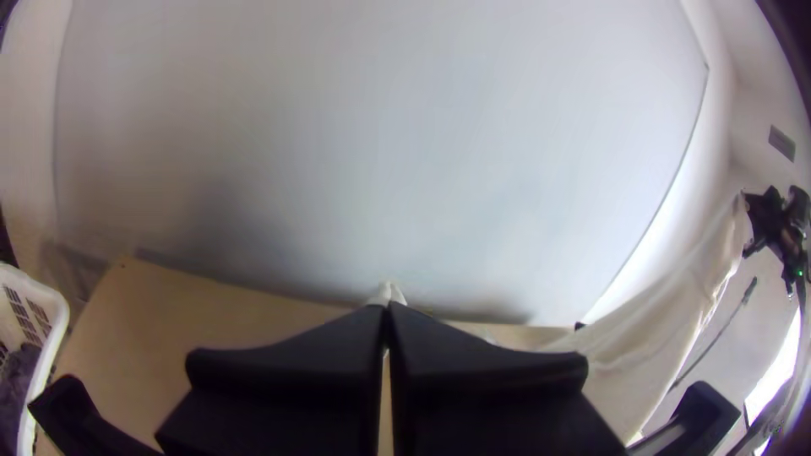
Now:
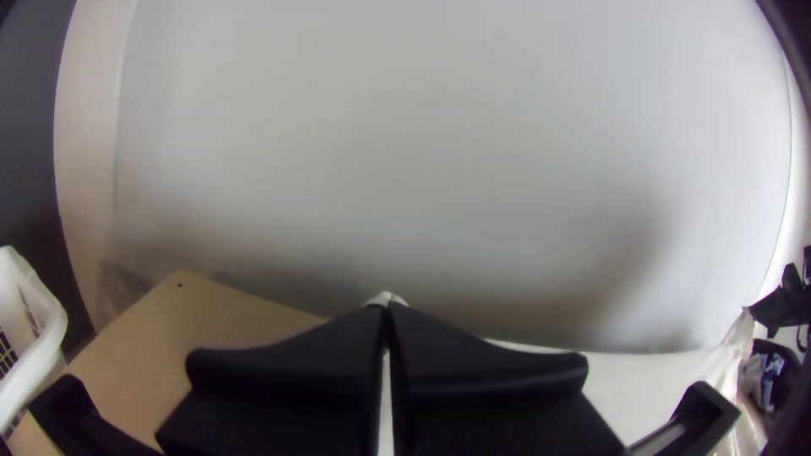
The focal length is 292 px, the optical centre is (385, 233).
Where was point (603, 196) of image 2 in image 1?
[389, 205]
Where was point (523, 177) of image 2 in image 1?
[323, 194]
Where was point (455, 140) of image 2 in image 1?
[278, 171]
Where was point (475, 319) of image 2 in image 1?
[300, 278]
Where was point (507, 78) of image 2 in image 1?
[316, 130]
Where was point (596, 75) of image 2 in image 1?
[392, 123]
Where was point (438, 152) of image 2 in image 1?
[267, 178]
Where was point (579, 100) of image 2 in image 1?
[371, 142]
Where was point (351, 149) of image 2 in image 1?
[216, 174]
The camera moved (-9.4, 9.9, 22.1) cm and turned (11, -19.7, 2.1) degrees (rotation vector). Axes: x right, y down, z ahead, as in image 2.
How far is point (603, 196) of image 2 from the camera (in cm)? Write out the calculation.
Match in image 1: (389, 205)
Lens distortion: too large to triangulate
Depth ≈ 30.9 cm
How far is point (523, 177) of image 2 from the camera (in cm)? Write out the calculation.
Match in image 1: (323, 194)
Lens distortion: too large to triangulate
Depth ≈ 31.8 cm
